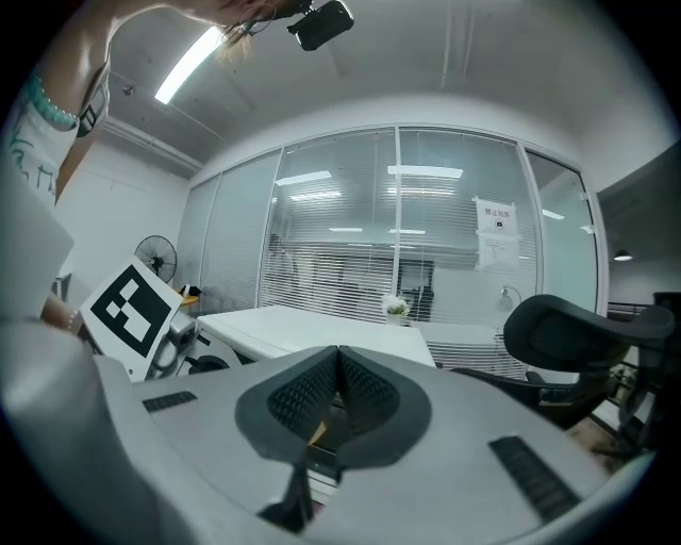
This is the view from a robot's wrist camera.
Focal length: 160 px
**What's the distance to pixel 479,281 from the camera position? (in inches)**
Approx. 32.3 inches.

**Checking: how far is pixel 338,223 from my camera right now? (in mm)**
Approx. 1124 millimeters.

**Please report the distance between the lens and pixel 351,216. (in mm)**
Approx. 1098 millimeters.

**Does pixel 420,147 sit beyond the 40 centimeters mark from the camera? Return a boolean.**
True

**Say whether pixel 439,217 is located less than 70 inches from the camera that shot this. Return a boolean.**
True

